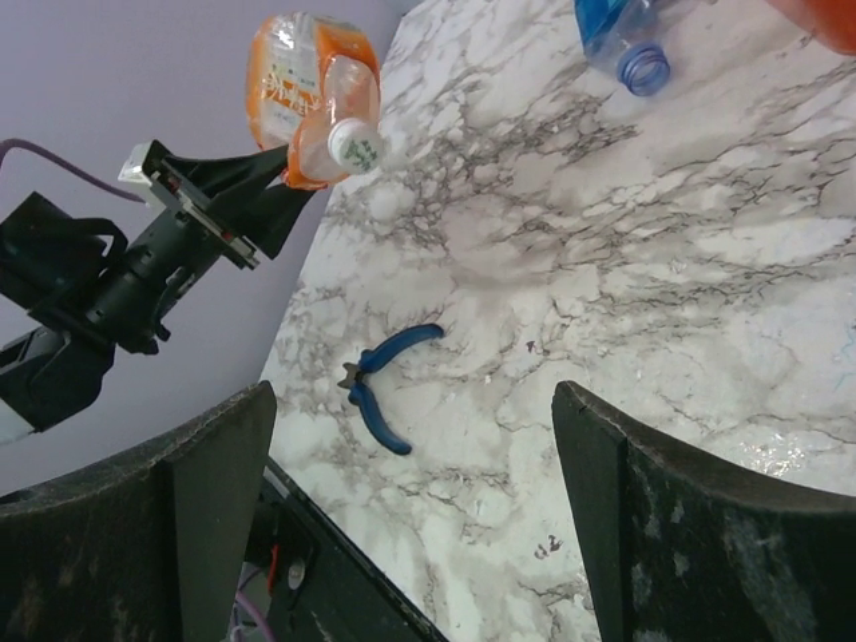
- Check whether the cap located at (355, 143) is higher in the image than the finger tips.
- Yes.
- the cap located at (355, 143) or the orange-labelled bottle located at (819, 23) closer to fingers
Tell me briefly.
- The answer is the cap.
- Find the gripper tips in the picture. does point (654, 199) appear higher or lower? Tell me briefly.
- In the picture, point (654, 199) appears higher than the gripper tips.
